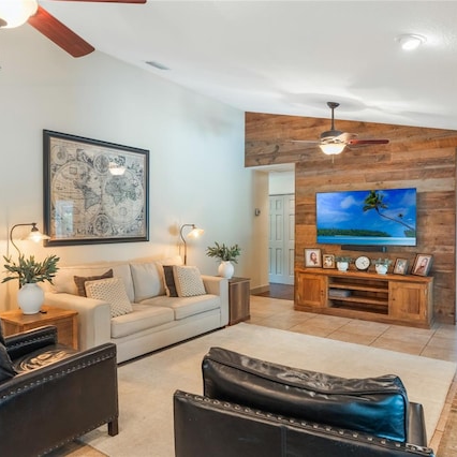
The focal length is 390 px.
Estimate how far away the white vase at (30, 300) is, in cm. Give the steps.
Opposite edges: (30, 283), (30, 315)
Real span ~ 28.3 cm
Span in pixels = 315 - 283 = 32 px
Distance = focal length * real span / span in pixels = 390 * 28.3 / 32 = 344.9 cm
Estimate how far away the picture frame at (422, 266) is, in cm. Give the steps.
Opposite edges: (425, 254), (419, 275)
Real span ~ 30.9 cm
Span in pixels = sqrt((425 - 419)**2 + (275 - 254)**2) = 22 px
Distance = focal length * real span / span in pixels = 390 * 30.9 / 22 = 547.8 cm
